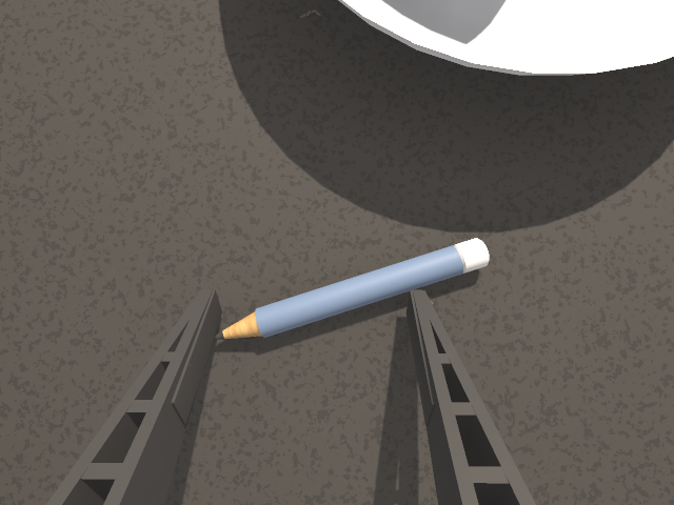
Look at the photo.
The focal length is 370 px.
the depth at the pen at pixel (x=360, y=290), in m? 0.127 m
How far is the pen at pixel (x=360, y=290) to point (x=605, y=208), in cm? 9.8 cm
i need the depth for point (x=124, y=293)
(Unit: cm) 13.8 cm
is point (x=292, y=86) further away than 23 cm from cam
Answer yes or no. No
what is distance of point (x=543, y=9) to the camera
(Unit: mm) 143 mm
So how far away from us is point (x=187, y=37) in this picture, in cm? 14.9 cm
